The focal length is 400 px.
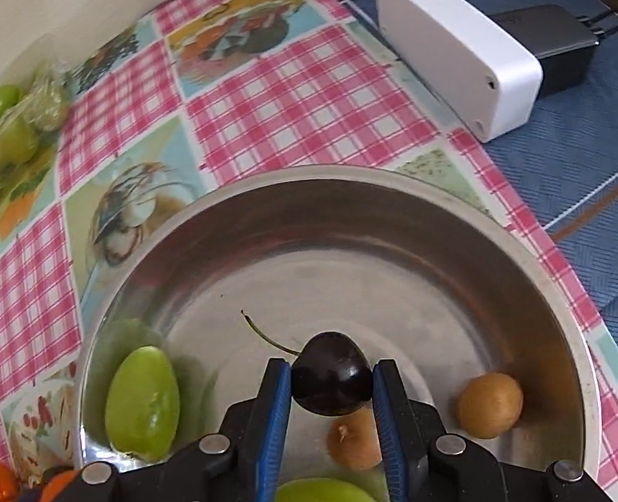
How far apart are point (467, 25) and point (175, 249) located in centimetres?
18.5

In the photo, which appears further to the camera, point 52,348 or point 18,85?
point 18,85

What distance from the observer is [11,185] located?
0.313 m

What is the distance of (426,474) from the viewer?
0.235 ft

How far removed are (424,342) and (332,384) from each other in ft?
0.203

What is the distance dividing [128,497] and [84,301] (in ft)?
0.647

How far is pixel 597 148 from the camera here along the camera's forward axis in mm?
171

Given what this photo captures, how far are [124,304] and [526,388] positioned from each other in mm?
191

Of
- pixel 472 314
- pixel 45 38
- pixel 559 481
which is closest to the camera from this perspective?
pixel 559 481

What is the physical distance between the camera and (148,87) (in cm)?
28.3

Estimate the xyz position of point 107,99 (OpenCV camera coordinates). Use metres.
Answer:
(-0.184, -0.138, 0.305)

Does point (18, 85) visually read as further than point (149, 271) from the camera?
Yes

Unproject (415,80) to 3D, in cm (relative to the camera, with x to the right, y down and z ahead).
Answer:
(6.3, -10.4, 21.6)

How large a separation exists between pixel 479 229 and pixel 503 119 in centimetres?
7.3

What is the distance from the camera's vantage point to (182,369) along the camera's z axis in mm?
192

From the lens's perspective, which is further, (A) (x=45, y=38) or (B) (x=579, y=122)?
(A) (x=45, y=38)

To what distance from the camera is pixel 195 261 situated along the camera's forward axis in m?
0.193

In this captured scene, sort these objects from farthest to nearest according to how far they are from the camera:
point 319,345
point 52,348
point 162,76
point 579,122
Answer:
point 162,76 > point 52,348 > point 579,122 > point 319,345

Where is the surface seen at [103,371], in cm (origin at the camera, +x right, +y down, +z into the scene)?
(-10.7, 6.1, 17.7)

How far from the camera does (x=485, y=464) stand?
0.068 m

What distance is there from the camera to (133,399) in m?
0.160

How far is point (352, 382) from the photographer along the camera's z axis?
118 millimetres

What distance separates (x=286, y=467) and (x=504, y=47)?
0.732ft
